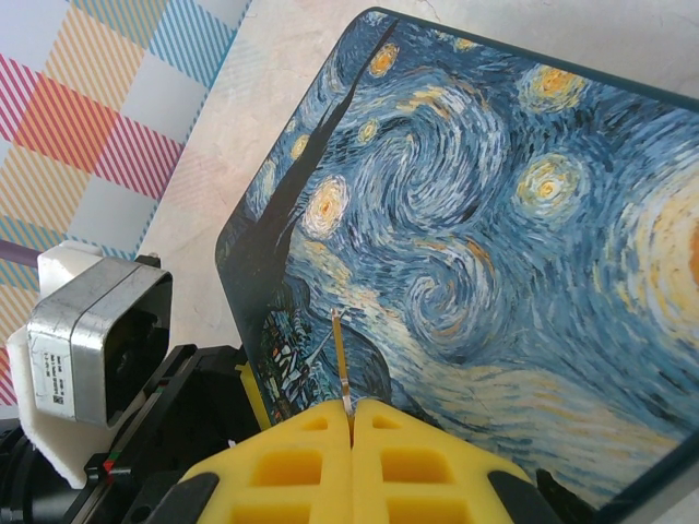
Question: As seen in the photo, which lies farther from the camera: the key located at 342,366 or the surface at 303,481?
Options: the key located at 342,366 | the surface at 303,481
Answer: the key located at 342,366

